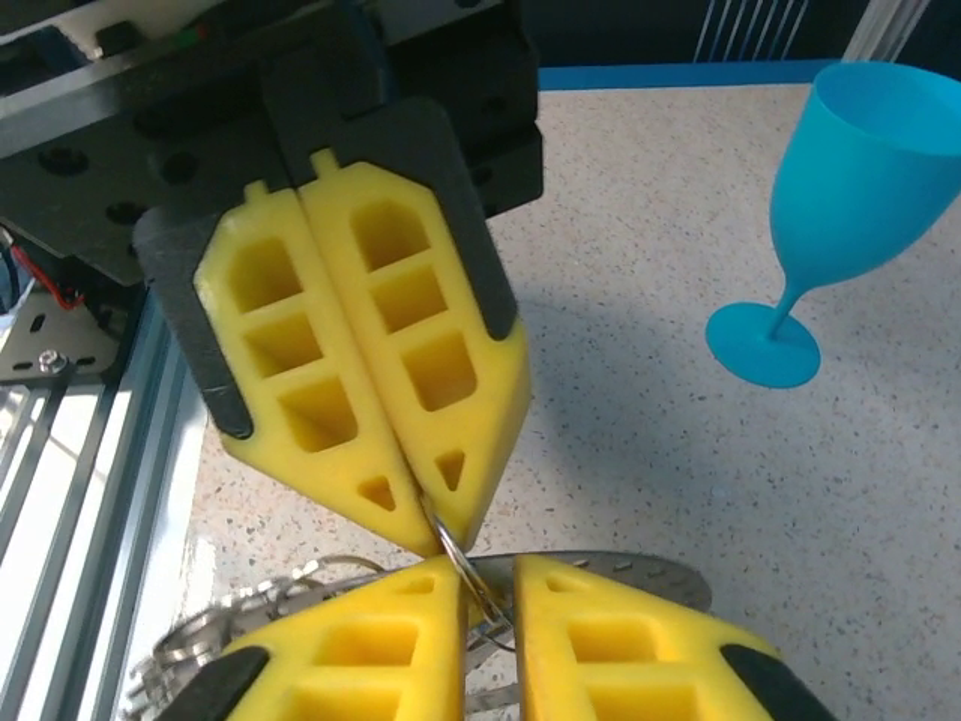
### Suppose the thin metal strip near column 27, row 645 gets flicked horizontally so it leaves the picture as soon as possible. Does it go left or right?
left

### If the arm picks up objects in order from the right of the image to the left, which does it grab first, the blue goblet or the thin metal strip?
the blue goblet

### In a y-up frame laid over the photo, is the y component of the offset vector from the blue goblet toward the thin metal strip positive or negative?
negative

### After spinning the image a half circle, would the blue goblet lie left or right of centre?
left

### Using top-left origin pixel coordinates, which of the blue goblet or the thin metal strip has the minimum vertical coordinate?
the blue goblet

